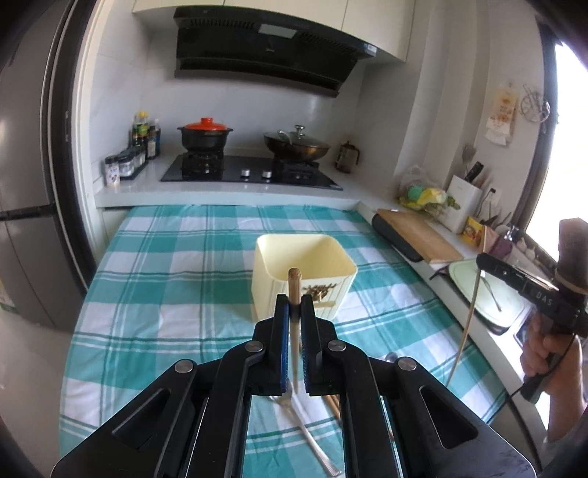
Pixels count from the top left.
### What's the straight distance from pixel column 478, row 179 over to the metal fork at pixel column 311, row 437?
1148 mm

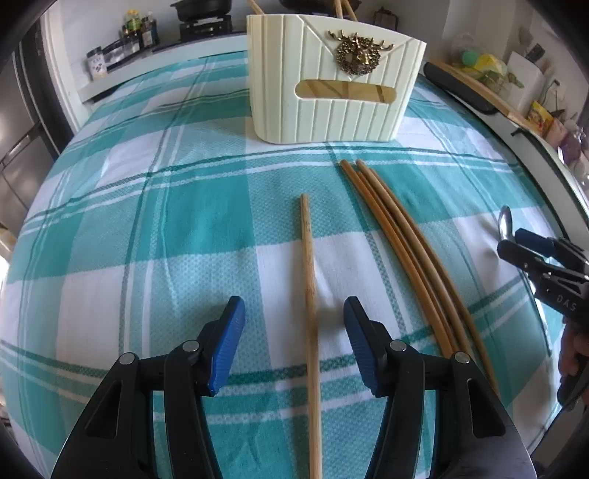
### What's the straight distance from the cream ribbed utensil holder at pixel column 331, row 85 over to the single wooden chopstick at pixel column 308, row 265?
148 mm

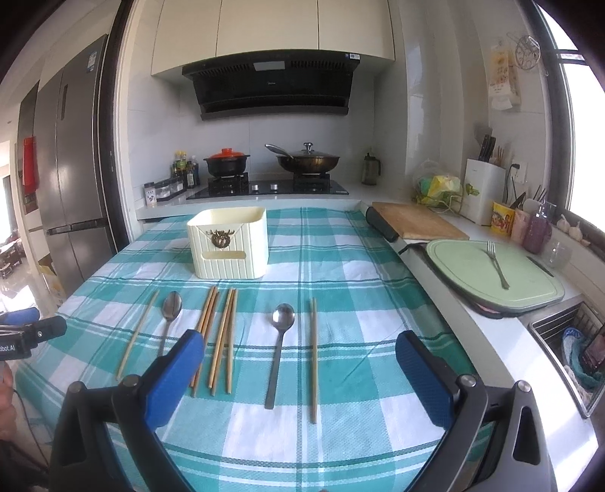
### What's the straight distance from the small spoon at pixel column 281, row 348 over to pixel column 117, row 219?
1024 mm

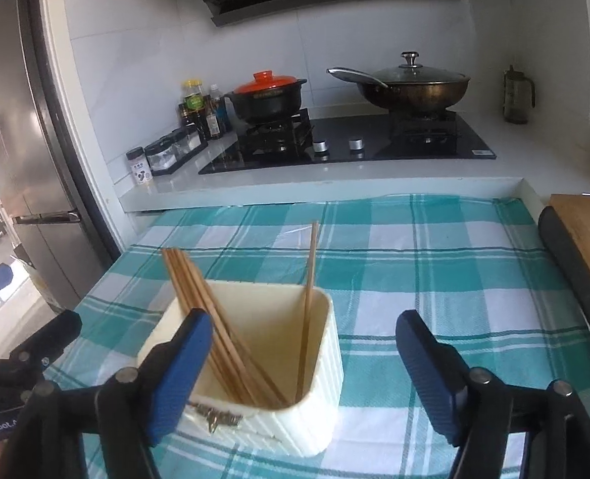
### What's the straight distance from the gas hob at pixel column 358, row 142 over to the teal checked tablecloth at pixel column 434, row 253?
353 mm

